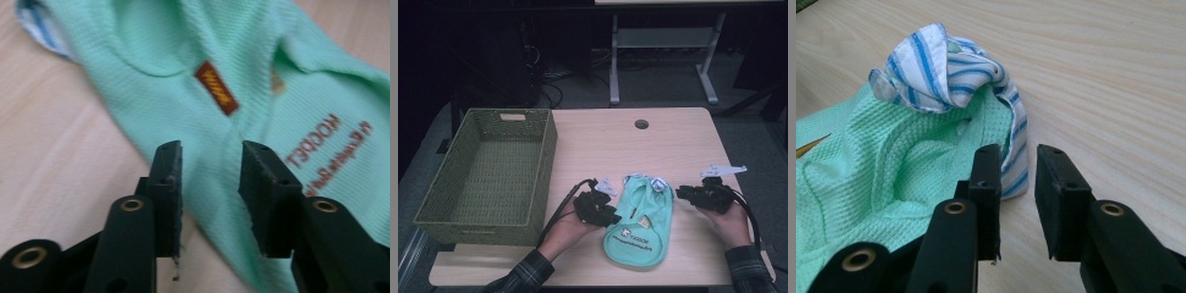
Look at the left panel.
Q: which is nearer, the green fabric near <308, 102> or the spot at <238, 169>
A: The spot at <238, 169> is nearer.
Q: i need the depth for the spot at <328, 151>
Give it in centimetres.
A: About 14.4 centimetres from the camera.
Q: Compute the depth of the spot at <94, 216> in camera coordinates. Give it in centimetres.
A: The camera is 12.6 centimetres from the spot at <94, 216>.
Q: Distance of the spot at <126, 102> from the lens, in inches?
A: Somewhere near 5.4 inches.
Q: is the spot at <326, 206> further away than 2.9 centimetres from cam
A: Yes.
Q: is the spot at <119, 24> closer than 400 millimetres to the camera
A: Yes.
